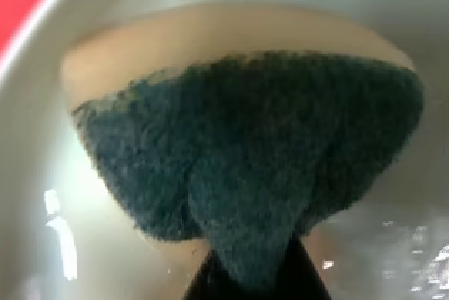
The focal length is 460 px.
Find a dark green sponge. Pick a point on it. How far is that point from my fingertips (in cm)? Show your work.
Where the fingertips would meet: at (255, 260), depth ≈ 9.5 cm
Dark green sponge: at (241, 143), depth ≈ 8.3 cm
Ahead = object depth − fingertip depth = 8.3 − 9.5 = -1.2 cm
Right of the fingertips ≈ -0.2 cm
Down from the fingertips ≈ -2.5 cm
Distance = √(ahead² + right² + down²) = √((-1.2)² + (-0.2)² + (-2.5)²) = 2.8 cm
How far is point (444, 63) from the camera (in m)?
0.105
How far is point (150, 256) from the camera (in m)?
0.098
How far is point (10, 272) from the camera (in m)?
0.091
